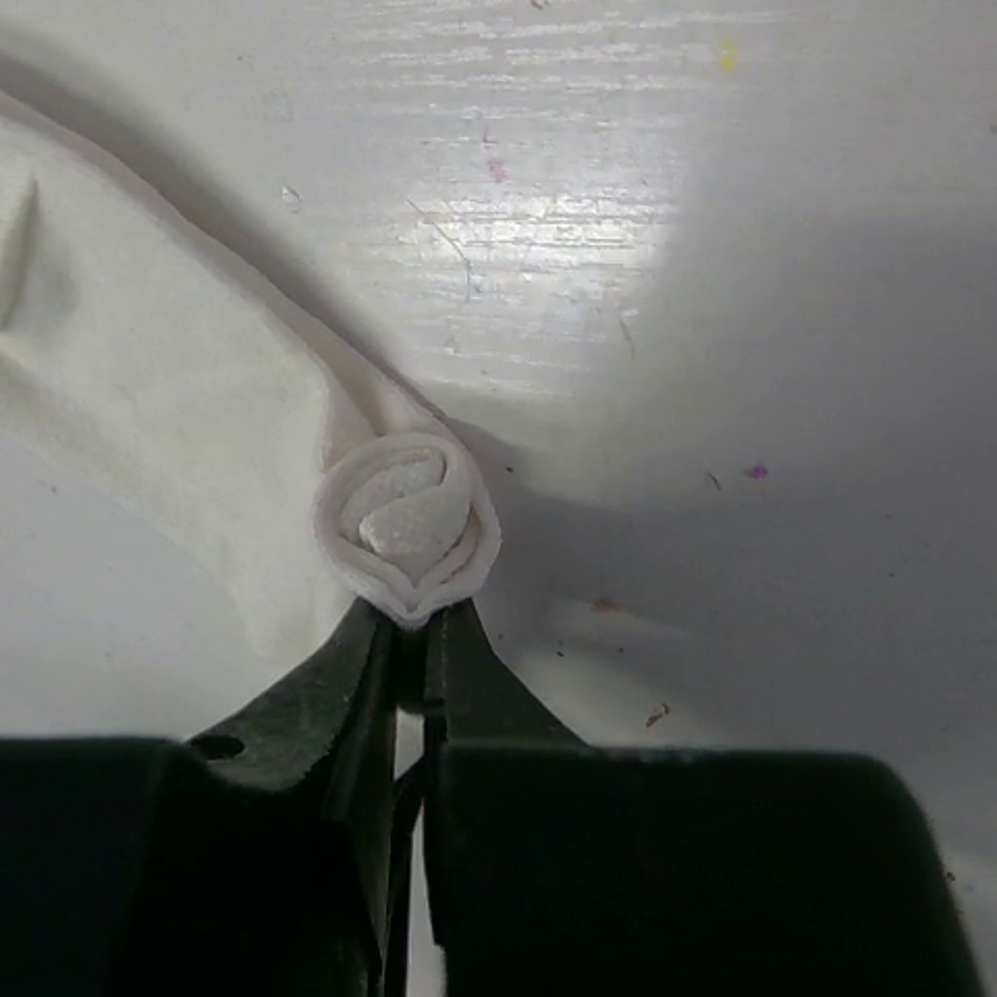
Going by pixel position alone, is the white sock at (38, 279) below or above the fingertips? Above.
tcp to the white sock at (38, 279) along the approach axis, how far Approx. 0.058 m.
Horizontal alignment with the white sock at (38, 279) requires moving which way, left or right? Left!
